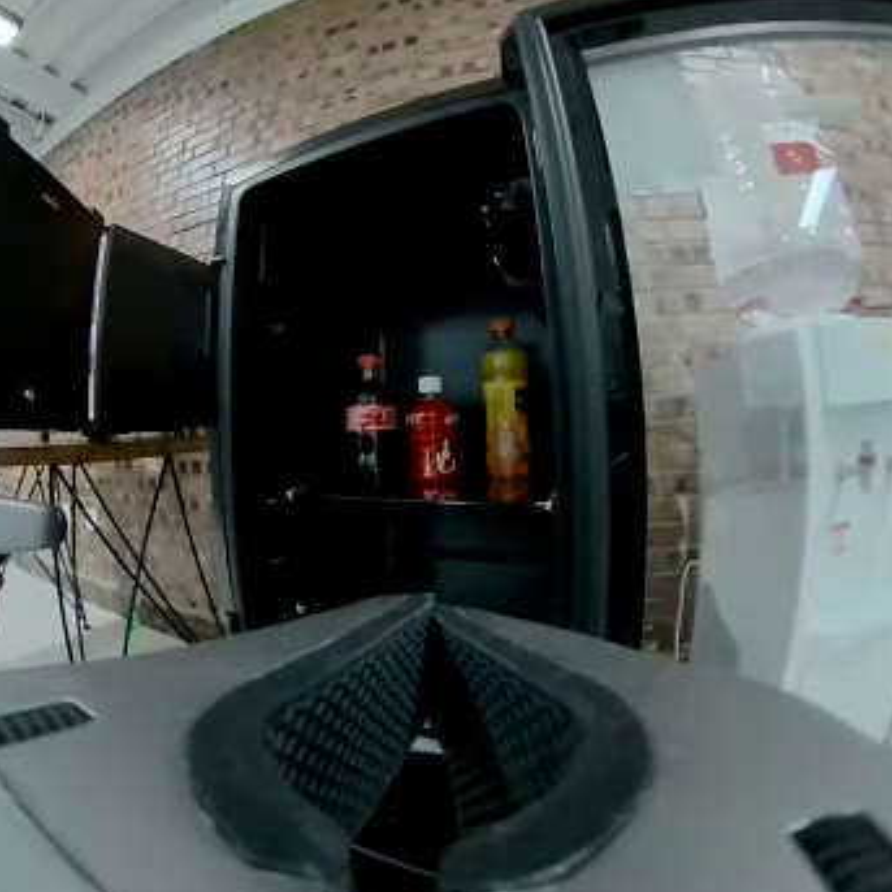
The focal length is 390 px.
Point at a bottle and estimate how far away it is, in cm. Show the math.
Location: (430, 422)
Opposite edges: (431, 378), (431, 498)
Span in pixels = 498 - 378 = 120 px
Real span ≈ 15.5 cm
Distance = focal length × real span / span in pixels = 390 × 15.5 / 120 = 50.4 cm
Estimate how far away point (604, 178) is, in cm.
21.2
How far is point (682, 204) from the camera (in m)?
0.207
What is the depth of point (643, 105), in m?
0.211
